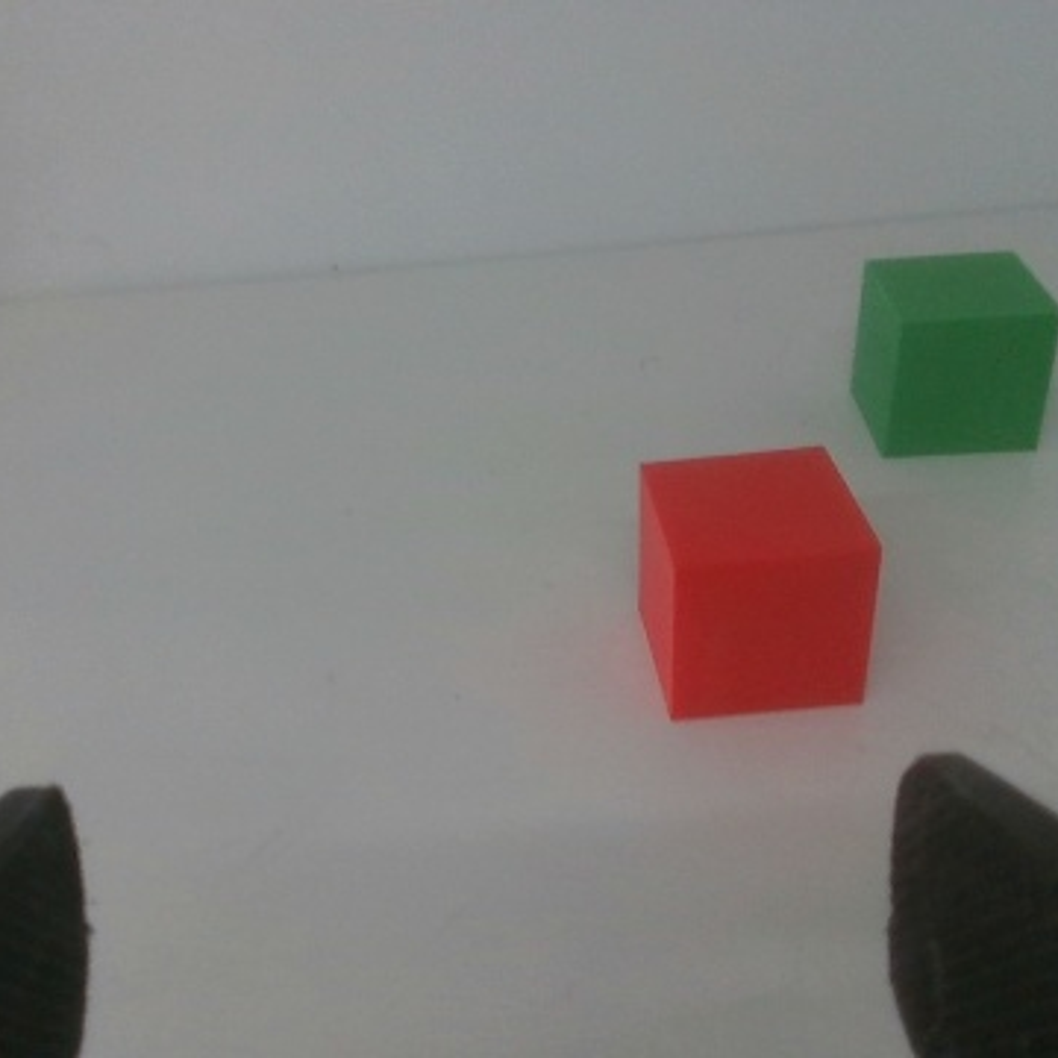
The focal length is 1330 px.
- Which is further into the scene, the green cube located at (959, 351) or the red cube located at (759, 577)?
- The green cube
